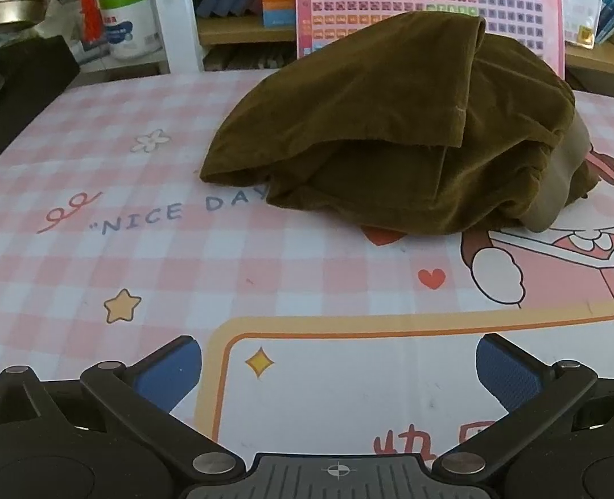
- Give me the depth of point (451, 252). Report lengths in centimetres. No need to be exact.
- 26 centimetres
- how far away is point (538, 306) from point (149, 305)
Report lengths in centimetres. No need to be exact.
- 23 centimetres
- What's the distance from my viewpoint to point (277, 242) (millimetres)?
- 275 millimetres
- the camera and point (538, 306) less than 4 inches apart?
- no
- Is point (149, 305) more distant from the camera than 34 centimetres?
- no
